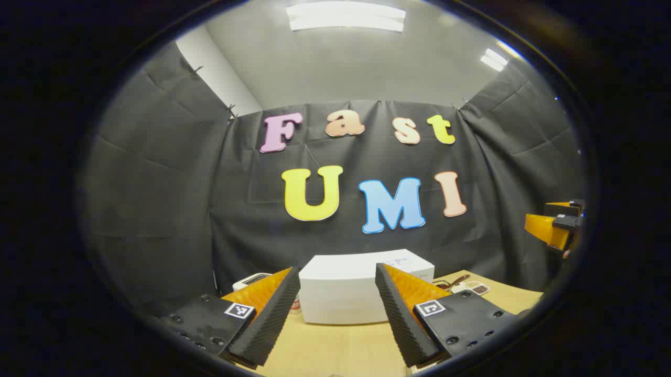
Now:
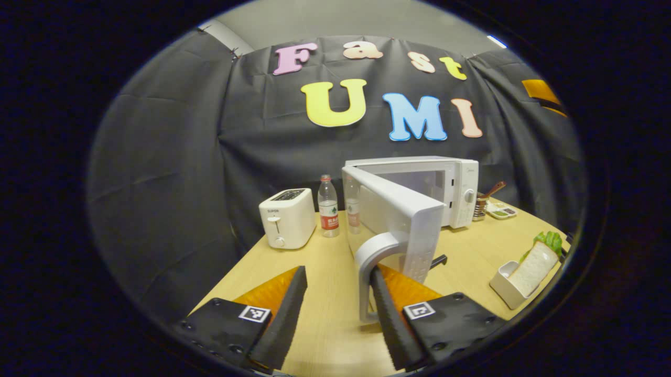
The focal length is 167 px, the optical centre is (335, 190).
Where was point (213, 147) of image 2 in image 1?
[203, 220]
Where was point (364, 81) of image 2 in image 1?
[340, 169]
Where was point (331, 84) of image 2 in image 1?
[309, 171]
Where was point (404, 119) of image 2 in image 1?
[379, 210]
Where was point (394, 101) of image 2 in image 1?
[370, 190]
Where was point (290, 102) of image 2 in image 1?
[272, 186]
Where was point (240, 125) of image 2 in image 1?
[228, 204]
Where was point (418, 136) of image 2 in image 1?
[393, 226]
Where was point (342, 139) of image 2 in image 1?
[317, 232]
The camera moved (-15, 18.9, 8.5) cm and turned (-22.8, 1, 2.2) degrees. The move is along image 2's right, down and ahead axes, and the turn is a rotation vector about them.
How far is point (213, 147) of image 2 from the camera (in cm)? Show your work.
Same point in image 1: (203, 220)
Lens distortion: too large to triangulate
Depth by eye ≈ 70.8 cm
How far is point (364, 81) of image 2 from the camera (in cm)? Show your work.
Same point in image 1: (340, 169)
Lens distortion: too large to triangulate
Depth by eye ≈ 73.3 cm
